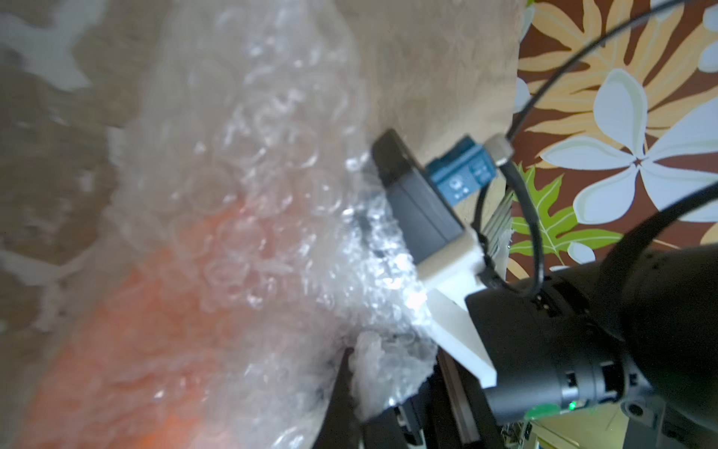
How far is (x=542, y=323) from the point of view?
118mm

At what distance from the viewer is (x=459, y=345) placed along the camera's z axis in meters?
0.09

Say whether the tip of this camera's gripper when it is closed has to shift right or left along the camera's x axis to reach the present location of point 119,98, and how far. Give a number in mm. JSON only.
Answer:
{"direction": "left", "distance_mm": 78}

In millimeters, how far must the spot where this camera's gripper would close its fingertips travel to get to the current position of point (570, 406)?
102

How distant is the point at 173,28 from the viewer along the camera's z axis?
88 millimetres

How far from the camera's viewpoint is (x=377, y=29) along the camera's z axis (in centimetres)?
16.3

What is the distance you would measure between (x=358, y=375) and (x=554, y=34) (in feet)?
1.97

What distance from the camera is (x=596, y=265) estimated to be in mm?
134

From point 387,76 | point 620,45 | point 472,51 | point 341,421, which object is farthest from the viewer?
point 620,45

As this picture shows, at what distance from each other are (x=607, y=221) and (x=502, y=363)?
0.61 m

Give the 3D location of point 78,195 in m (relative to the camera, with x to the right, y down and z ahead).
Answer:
(-0.089, -0.008, 0.080)

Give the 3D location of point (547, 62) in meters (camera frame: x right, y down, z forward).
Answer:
(0.342, -0.269, 0.453)

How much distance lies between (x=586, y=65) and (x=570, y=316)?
52.0 centimetres

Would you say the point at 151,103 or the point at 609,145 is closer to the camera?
the point at 151,103

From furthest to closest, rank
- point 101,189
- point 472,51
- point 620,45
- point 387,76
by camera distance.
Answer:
point 620,45 > point 472,51 > point 387,76 > point 101,189

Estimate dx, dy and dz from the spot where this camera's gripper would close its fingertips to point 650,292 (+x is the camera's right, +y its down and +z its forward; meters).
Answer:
(0.113, -0.025, 0.001)

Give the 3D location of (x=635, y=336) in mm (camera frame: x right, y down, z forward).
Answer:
(110, 43, 99)

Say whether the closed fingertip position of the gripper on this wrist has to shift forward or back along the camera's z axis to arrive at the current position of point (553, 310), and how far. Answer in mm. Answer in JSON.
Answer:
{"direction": "forward", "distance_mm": 26}

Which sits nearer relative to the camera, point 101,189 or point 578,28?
point 101,189

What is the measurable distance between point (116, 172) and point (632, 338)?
0.660 ft

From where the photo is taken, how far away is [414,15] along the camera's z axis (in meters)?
0.19

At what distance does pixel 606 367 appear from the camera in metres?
0.11

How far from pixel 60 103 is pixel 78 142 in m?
0.01

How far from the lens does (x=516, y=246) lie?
0.65 meters

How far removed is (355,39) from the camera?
150 mm

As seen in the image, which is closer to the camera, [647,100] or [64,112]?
[64,112]

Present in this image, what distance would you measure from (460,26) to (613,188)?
1.568 ft
